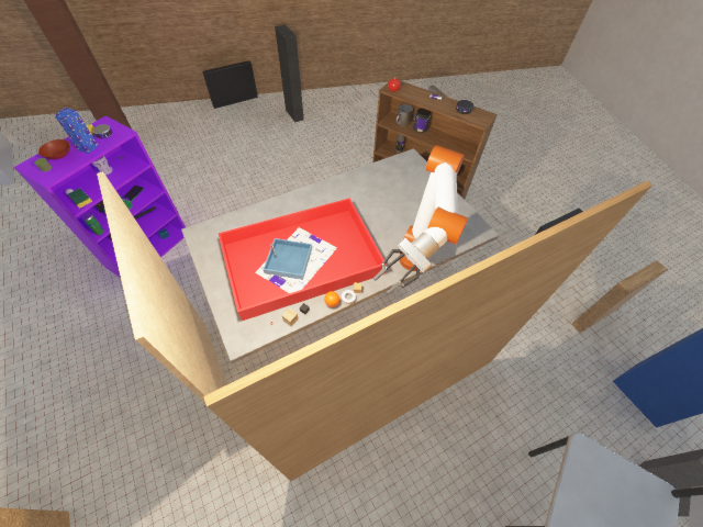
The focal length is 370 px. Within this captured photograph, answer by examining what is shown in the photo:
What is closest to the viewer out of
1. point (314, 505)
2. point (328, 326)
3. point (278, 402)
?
point (278, 402)

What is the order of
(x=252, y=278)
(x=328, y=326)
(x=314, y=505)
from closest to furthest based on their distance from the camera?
(x=252, y=278) < (x=314, y=505) < (x=328, y=326)

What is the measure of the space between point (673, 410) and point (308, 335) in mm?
1984

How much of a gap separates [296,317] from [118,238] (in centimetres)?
64.0

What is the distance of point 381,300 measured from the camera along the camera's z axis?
2461mm

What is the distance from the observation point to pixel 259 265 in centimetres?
156.7

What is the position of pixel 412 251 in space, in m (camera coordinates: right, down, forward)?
(0.189, -0.036, 1.154)

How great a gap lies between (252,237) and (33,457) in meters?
1.62

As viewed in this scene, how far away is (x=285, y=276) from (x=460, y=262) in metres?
1.54

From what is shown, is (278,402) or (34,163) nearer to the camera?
(278,402)

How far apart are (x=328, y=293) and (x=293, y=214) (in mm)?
426

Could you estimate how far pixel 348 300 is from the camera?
1462mm

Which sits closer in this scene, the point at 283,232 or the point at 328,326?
the point at 283,232

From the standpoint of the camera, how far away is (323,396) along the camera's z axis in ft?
3.33

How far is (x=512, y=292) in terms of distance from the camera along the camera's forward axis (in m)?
1.19

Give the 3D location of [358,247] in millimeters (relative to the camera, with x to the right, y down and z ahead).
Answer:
(31, -70, 1634)

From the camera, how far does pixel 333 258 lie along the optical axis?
1597 mm

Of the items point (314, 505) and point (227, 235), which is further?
point (314, 505)

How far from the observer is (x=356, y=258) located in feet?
5.25

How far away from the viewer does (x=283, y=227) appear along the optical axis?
1685mm

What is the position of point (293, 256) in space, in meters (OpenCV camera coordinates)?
(-0.247, -0.031, 1.594)

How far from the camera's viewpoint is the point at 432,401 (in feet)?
6.87

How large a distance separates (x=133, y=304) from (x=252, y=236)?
687mm
